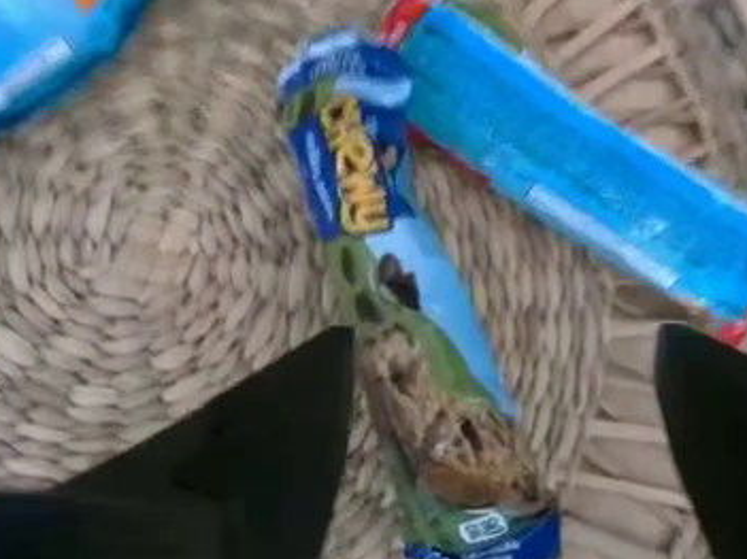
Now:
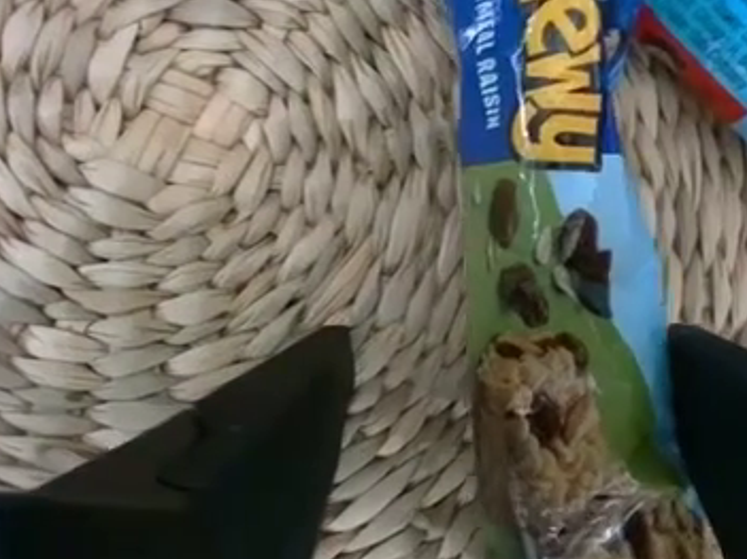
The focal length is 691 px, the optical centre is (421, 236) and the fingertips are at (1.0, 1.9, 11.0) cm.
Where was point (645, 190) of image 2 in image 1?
[449, 232]
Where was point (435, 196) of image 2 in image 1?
[313, 261]
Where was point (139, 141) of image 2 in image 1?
[124, 261]
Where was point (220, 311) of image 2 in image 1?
[189, 357]
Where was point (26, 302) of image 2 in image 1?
[68, 372]
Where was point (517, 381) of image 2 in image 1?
[378, 358]
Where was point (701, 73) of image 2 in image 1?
[456, 158]
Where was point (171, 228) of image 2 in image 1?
[152, 312]
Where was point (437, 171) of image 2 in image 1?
[312, 245]
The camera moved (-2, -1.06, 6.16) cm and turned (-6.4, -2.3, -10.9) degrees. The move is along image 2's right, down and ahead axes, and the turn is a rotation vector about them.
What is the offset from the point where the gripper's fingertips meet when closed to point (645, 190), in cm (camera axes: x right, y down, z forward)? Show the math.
Same point in image 1: (449, 232)
Lens distortion: small
With the camera's turn undone = (449, 232) rotated by (6.4, 2.3, 10.9) degrees = (485, 163)
Parallax in x = 485 - 645 = -160 px
Pixels from centre = 485 - 421 = 64 px
Depth = (focal length * move right - pixels from centre * move ahead) / parallax = (691 * (-2) - 64 * 6.16) / (-160) = (-1382 - 394.24) / (-160) = -1776.24 / (-160) = 11.1 cm
Right of the camera = (x - centre x) * depth / focal length = (645 - 421) * 11.1 / 691 = 3.6 cm
Down from the camera = (y - centre y) * depth / focal length = (190 - 236) * 11.1 / 691 = -0.7 cm
From the fingertips = (right, down, depth) - fingertips = (3.6, -0.7, 11.1) - (1.0, 1.9, 11.0) = (2.6, -2.6, 0.1) cm
Between the fingers? no
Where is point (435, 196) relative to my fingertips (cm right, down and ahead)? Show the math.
Same point in image 1: (313, 261)
Lens distortion: small
With the camera's turn undone = (313, 261) rotated by (6.4, 2.3, 10.9) degrees = (345, 166)
Parallax in x = 345 - 435 = -90 px
Pixels from centre = 345 - 421 = -76 px
Depth = (focal length * move right - pixels from centre * move ahead) / parallax = (691 * (-2) - (-76) * 6.16) / (-90) = (-1382 - (-468.16)) / (-90) = -913.84 / (-90) = 10.2 cm
Right of the camera = (x - centre x) * depth / focal length = (435 - 421) * 10.2 / 691 = 0.2 cm
Down from the camera = (y - centre y) * depth / focal length = (196 - 236) * 10.2 / 691 = -0.6 cm
From the fingertips = (right, down, depth) - fingertips = (0.2, -0.6, 10.2) - (1.0, 1.9, 11.0) = (-0.8, -2.5, -0.8) cm
Between the fingers? no
